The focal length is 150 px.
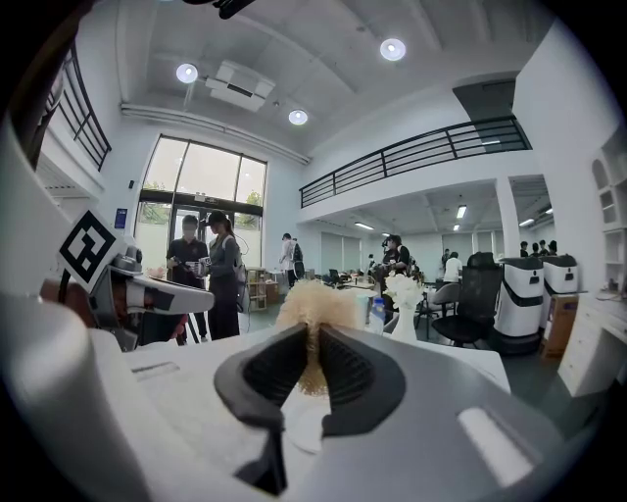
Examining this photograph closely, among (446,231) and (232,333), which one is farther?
(446,231)

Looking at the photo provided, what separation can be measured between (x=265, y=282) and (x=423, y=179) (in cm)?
402.3

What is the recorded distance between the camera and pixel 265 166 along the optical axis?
15.298 ft

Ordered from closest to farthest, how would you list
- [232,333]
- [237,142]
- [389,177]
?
[232,333] → [389,177] → [237,142]

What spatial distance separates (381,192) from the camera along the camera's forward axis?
307.0 centimetres

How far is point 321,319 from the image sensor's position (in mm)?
109

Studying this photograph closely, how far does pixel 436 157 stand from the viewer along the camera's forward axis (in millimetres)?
2243

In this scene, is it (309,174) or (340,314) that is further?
(309,174)

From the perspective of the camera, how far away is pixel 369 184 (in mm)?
3285

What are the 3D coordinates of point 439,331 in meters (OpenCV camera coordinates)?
(1.222, 0.797, 1.075)

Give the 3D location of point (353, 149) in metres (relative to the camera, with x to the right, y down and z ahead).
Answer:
(1.122, -2.914, 3.708)

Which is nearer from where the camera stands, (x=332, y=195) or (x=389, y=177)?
(x=389, y=177)

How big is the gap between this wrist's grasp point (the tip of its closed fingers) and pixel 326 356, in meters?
0.032

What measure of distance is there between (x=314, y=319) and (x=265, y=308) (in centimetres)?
350.8

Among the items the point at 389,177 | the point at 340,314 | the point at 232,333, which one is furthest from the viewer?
the point at 389,177

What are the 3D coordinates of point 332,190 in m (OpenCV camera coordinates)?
(0.561, -1.833, 4.327)

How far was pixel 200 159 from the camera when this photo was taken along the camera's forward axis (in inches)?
129.62

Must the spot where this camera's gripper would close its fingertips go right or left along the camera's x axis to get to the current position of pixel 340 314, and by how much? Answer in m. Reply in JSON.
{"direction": "right", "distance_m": 0.028}

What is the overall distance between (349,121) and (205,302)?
5.339m

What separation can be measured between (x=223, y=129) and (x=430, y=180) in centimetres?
549.1

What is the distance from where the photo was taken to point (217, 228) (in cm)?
142.3

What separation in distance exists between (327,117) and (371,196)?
9.806 feet

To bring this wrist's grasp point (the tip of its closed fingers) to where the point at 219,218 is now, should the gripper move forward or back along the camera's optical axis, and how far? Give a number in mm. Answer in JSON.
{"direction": "forward", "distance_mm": 1313}

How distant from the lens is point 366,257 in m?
6.436

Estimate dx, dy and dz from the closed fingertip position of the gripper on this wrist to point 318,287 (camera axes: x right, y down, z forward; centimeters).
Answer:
(1.1, -2.1, 1.6)

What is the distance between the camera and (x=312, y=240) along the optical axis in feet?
18.477

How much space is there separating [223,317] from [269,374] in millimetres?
1648
